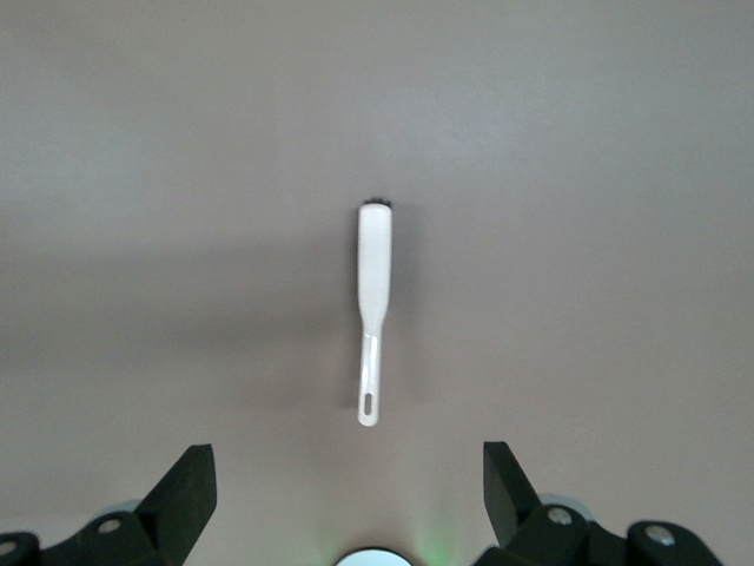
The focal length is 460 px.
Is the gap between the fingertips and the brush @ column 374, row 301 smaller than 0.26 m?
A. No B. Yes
A
